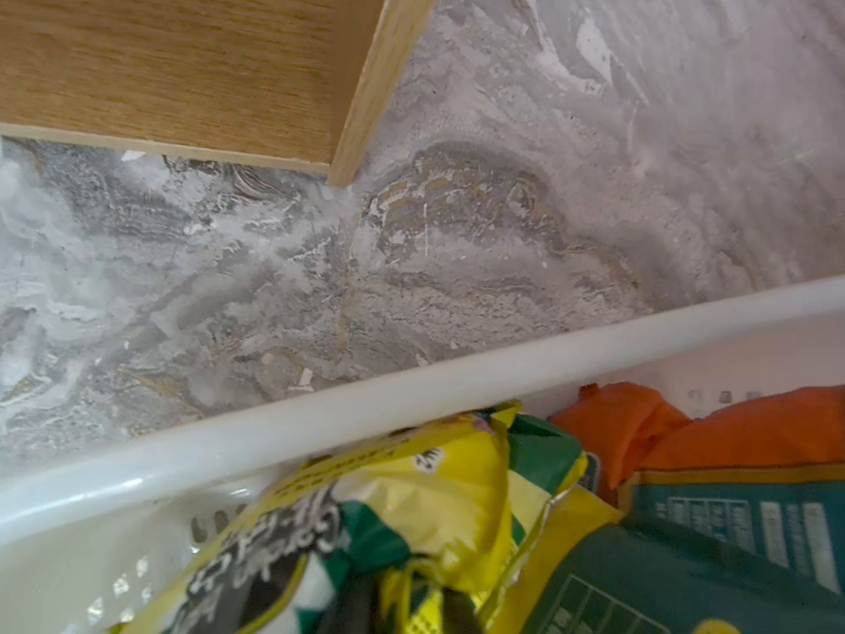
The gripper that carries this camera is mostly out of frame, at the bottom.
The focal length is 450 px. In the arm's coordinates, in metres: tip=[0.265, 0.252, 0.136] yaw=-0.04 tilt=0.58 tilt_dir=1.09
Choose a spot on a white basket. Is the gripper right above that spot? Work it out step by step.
White basket: pixel (414, 393)
Going straight down, the gripper lands at: (339, 470)
Gap right in the image ≈ 0.007 m
Gap up in the image ≈ 0.040 m
Image right, in the arm's axes = (cos(yaw), sin(yaw)) = (cos(-0.04), sin(-0.04)) = (0.999, -0.040)
Image up, in the arm's axes = (-sin(yaw), cos(yaw)) = (0.040, 0.999)
Move = gap right * image right + gap up * image up = 0.007 * (0.999, -0.040) + 0.040 * (0.040, 0.999) = (0.009, 0.040) m
New position = tip + move = (0.265, 0.252) + (0.009, 0.040) = (0.274, 0.292) m
Distance to move = sqrt(0.009^2 + 0.040^2) = 0.041 m
Lined up (within 0.02 m)? 0.041 >= 0.02, so no
